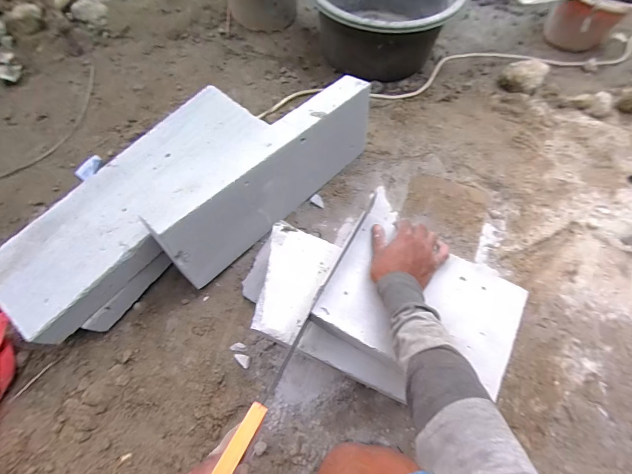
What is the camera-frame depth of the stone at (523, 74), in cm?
108.6
